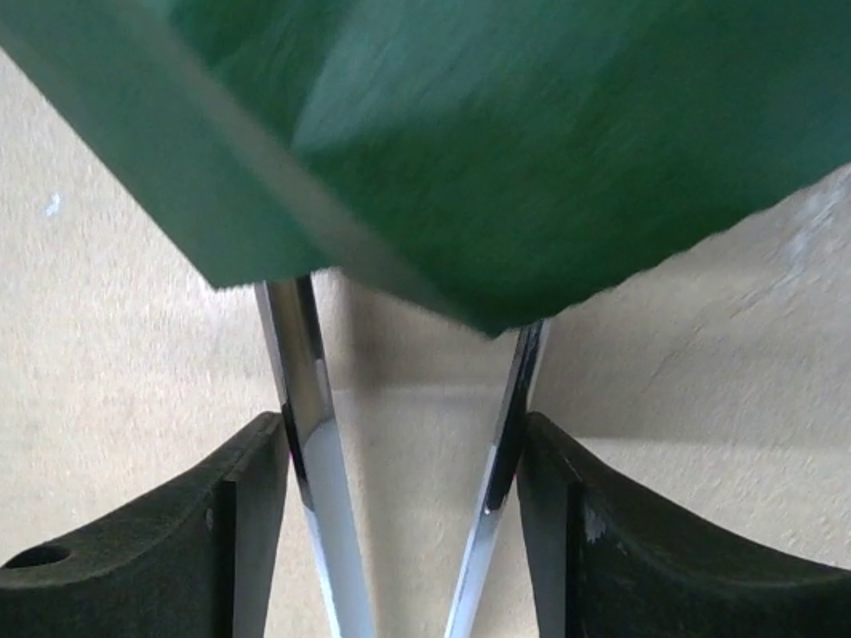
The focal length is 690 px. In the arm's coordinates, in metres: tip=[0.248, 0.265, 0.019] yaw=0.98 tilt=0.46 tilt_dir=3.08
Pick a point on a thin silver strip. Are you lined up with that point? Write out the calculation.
Thin silver strip: pixel (285, 299)
Spot straight below the gripper: (412, 405)
Offset right in the image ≈ -0.022 m
Offset up in the image ≈ 0.030 m
Image right, in the arm's axes = (cos(yaw), sin(yaw)) = (cos(0.98), sin(0.98)) = (0.557, 0.830)
Image up, in the arm's axes = (-sin(yaw), cos(yaw)) = (-0.830, 0.557)
Move = offset right × image right + offset up × image up = -0.022 × (0.557, 0.830) + 0.030 × (-0.830, 0.557) = (-0.037, -0.002) m
Target = tip + move = (0.248, 0.265) + (-0.037, -0.002) = (0.211, 0.263) m
Distance to move = √((-0.037)² + (-0.002)²) = 0.037 m
Lined up (within 0.02 m)? 0.037 ≥ 0.02, so no
